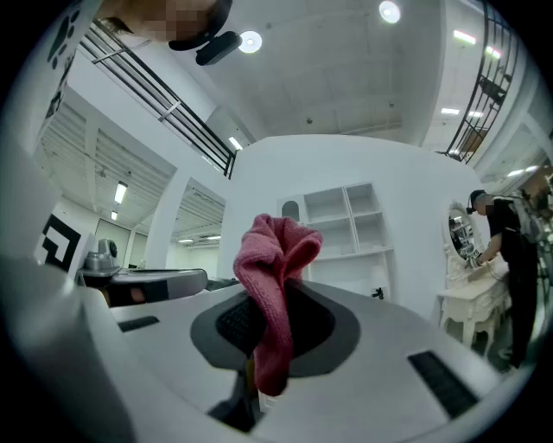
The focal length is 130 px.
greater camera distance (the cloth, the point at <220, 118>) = the point at <220, 118>
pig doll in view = no
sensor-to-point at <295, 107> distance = 3.70 meters
